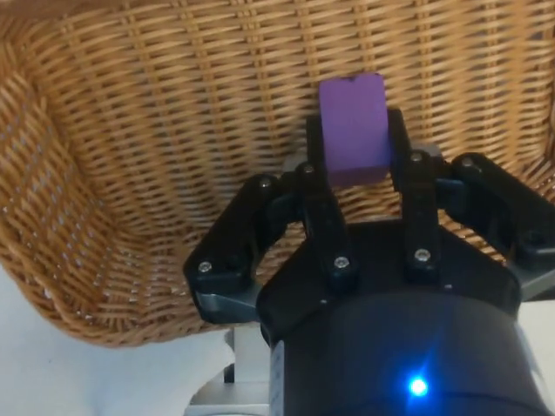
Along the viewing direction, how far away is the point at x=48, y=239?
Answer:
26 cm
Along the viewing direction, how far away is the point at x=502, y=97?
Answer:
26 cm
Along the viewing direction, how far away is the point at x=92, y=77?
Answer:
25 cm
